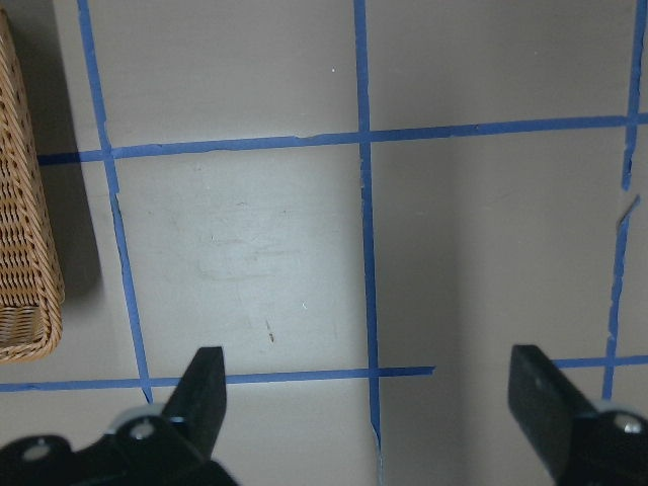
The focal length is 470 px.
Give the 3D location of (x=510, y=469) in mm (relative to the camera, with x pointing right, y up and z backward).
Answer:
(195, -249, -516)

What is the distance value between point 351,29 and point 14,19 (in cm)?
29.7

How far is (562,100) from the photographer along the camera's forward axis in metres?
0.421

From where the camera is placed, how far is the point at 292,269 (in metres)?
0.465

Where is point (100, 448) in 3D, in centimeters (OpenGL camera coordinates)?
(-4.8, -4.3, -9.8)

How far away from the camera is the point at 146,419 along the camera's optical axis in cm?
10.3

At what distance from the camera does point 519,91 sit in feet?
1.376

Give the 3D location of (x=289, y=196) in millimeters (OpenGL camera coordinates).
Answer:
(-41, 42, -447)

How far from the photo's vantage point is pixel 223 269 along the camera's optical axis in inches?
18.37

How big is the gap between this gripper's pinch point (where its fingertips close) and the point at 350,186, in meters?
0.299

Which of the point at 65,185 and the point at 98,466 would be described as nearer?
the point at 98,466

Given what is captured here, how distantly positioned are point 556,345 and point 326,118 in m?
0.321

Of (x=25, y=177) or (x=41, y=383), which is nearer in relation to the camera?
(x=25, y=177)

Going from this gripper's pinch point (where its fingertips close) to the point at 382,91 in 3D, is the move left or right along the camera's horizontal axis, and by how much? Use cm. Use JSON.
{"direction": "right", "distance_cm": 3.3}

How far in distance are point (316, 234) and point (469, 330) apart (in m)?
0.182

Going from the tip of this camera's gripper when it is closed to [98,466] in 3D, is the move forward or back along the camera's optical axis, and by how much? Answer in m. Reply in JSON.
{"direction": "back", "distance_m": 0.065}

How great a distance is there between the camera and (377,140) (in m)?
0.433

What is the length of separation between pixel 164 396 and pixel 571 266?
1.429ft

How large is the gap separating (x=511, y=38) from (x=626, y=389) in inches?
14.54

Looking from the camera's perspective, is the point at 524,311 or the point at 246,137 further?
the point at 524,311

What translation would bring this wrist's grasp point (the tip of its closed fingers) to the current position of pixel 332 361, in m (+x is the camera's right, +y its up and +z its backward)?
(-0.011, -0.086, -0.329)

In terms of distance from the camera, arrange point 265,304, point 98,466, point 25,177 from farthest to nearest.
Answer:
point 265,304
point 25,177
point 98,466

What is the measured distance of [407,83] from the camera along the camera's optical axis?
420 millimetres

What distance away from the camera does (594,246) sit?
45.2 centimetres

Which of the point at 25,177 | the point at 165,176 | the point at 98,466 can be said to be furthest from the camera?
the point at 165,176

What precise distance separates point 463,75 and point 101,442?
0.406 meters

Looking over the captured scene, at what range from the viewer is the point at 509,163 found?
1.427 feet
